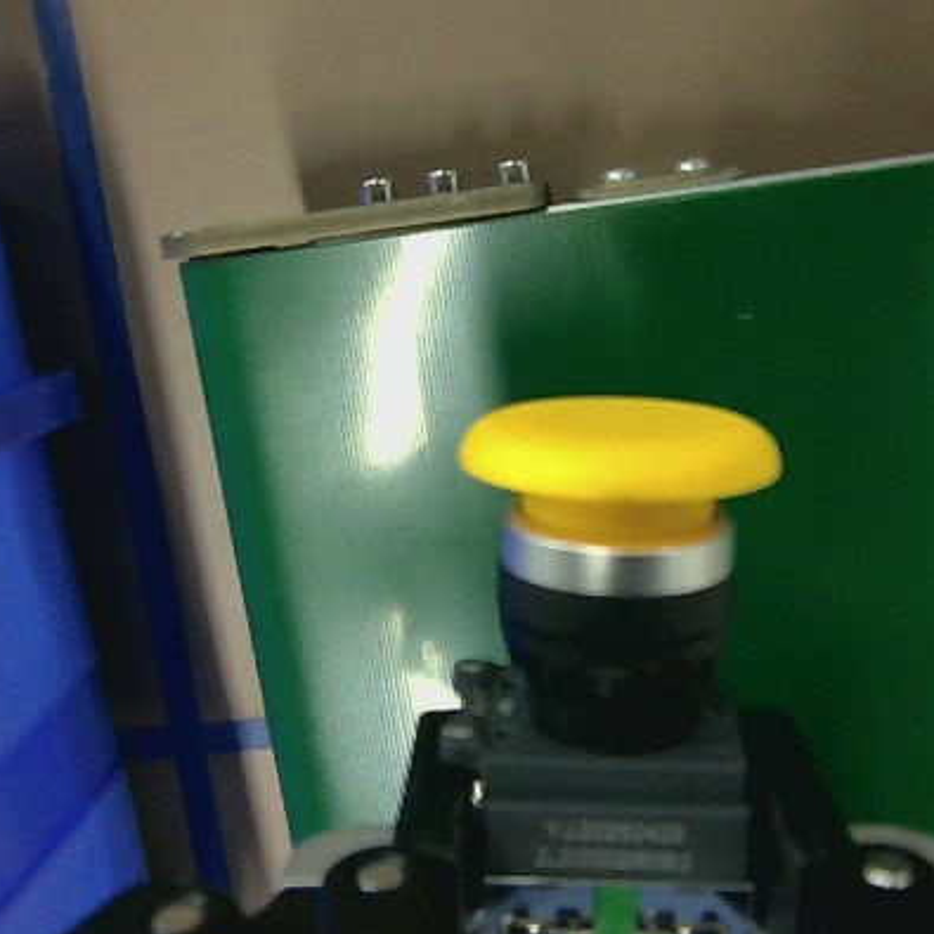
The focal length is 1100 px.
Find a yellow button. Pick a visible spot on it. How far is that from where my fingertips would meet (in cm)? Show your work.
Where the fingertips would meet: at (620, 773), depth ≈ 16.0 cm
Yellow button: at (601, 469), depth ≈ 13.5 cm
Ahead = object depth − fingertip depth = 13.5 − 16.0 = -2.5 cm
Right of the fingertips ≈ -0.4 cm
Down from the fingertips ≈ -4.6 cm
Straight-line distance = √(ahead² + right² + down²) = √((-2.5)² + (-0.4)² + (-4.6)²) = 5.3 cm
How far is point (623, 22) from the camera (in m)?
0.275
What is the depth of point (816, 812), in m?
0.123
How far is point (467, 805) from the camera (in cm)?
13.0
